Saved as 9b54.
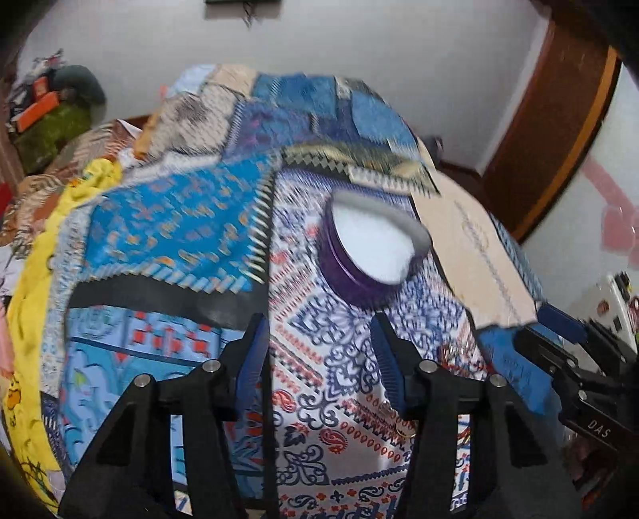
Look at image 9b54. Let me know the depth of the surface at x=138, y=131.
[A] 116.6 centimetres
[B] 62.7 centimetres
B
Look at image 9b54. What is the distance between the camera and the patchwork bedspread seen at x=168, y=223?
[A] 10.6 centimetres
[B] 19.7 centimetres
B
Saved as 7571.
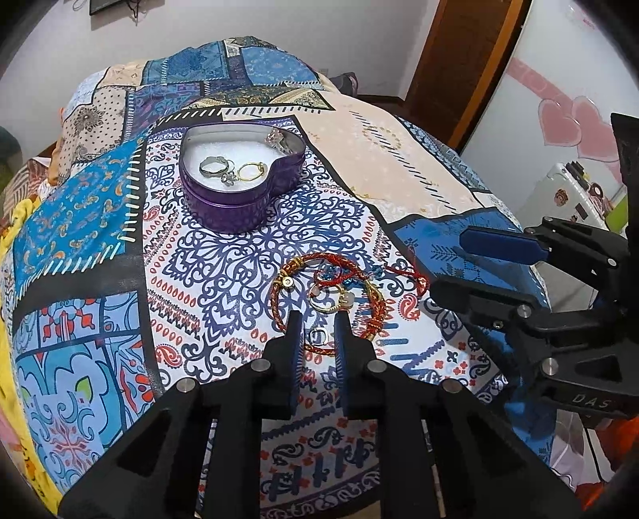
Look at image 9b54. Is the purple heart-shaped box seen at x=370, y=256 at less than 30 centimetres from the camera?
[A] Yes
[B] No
A
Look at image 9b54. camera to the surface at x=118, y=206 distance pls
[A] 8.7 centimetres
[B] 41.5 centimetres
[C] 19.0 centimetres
C
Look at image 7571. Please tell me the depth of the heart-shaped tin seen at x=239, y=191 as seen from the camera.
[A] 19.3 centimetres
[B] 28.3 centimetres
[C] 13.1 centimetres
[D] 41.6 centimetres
C
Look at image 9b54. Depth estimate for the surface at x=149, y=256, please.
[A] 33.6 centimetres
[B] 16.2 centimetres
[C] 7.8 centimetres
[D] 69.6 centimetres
B
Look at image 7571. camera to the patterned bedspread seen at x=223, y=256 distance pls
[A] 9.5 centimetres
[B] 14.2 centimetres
B
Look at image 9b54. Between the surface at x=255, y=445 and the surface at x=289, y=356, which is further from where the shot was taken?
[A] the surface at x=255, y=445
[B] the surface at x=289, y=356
B
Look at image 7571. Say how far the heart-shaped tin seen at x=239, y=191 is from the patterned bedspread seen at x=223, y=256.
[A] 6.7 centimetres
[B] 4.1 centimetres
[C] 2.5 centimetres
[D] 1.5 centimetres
B
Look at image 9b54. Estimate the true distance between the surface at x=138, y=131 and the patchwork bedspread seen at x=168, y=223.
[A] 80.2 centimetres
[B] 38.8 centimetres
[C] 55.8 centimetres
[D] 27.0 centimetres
A
